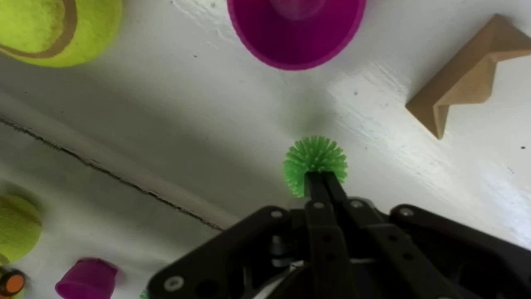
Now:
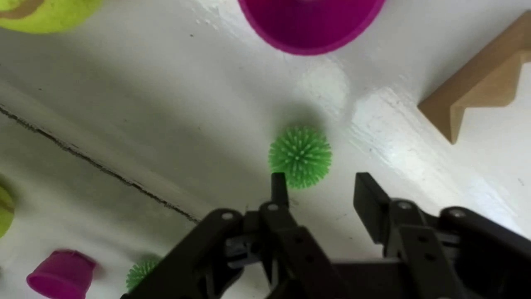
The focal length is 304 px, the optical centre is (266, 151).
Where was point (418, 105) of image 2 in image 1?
[405, 105]
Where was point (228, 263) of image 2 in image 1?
on the gripper
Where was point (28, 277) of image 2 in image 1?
[56, 285]
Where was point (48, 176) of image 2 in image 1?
[71, 190]
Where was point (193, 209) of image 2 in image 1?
[206, 212]
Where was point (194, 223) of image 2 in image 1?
[208, 226]
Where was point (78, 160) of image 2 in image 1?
[98, 173]
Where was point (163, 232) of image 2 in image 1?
[179, 237]
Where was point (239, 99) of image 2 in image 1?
[242, 109]
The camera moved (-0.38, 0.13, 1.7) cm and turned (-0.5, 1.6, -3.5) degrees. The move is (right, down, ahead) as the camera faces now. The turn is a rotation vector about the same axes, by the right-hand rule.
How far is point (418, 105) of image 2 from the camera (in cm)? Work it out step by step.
Same point in image 1: (405, 105)
Lens distortion: small
Corrected for the turn = (405, 105) rotated by (0.5, -1.6, 3.5) degrees = (398, 111)
Shift in x = 398 - 418 = -20 px
Pixels from centre = 398 - 266 = 132 px
Depth = (focal length * move right - pixels from centre * move ahead) / shift = (304 * (-0.38) - 132 * 1.7) / (-20) = (-115.52 - 224.4) / (-20) = -339.92 / (-20) = 17.0 cm
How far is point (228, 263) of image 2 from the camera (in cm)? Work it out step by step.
Same point in image 1: it moves with the camera, so can't triangulate
Depth ≈ 11.7 cm
